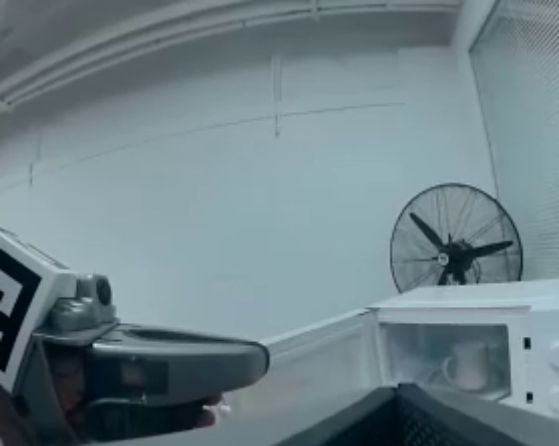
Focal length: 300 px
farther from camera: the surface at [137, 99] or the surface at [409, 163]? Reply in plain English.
Comparing how far the surface at [137, 99] and the surface at [409, 163] are from the camera, the farther is the surface at [137, 99].

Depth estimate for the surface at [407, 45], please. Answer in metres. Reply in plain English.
Relative to the camera, the surface at [407, 45] sits at a depth of 1.93 m.

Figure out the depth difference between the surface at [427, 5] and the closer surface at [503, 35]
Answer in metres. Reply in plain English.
Measured from the camera, the surface at [427, 5] sits behind the surface at [503, 35] by 0.46 m.

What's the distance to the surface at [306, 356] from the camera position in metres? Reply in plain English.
As far as I can tell, the surface at [306, 356] is 0.51 m from the camera.

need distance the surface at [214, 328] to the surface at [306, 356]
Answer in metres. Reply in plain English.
Between the surface at [214, 328] and the surface at [306, 356], the distance is 1.70 m.

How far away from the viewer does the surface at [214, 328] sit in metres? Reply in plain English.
The surface at [214, 328] is at a depth of 2.07 m.

